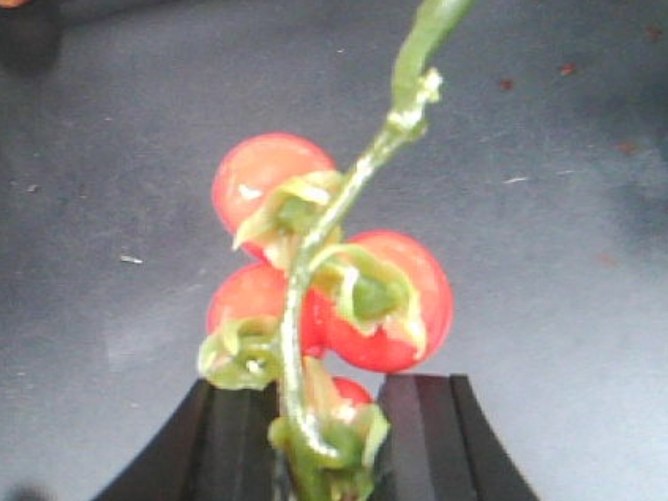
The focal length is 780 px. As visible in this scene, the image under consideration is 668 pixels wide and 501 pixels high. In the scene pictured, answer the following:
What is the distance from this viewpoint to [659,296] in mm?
495

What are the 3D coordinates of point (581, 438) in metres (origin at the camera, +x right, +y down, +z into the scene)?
(0.144, 0.109, 0.462)

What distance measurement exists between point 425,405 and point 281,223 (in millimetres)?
37

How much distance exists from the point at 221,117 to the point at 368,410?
0.51 m

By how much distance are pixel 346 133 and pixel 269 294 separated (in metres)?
0.46

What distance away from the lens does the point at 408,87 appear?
4.26 inches

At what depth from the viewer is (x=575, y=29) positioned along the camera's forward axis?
595mm

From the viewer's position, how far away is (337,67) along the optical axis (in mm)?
604

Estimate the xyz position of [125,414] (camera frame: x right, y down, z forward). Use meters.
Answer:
(-0.131, 0.103, 0.496)

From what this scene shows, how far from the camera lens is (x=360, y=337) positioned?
0.415 feet

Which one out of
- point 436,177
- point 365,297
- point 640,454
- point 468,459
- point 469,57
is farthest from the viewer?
point 469,57

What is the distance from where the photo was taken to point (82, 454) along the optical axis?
0.49m

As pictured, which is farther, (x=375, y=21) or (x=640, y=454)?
(x=375, y=21)

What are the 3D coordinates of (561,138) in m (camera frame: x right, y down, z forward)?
(0.161, -0.080, 0.553)

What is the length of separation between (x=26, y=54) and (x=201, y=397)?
1.997 feet

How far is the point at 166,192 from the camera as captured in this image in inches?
22.41

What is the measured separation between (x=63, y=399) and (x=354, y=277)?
16.93 inches

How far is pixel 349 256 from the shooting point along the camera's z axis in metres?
0.12

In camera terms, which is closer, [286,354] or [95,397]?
[286,354]

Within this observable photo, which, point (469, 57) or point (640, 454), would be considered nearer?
point (640, 454)

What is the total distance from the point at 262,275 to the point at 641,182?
460 mm

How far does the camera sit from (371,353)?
0.421ft

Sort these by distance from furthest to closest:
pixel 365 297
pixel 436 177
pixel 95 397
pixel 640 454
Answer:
pixel 436 177 → pixel 95 397 → pixel 640 454 → pixel 365 297
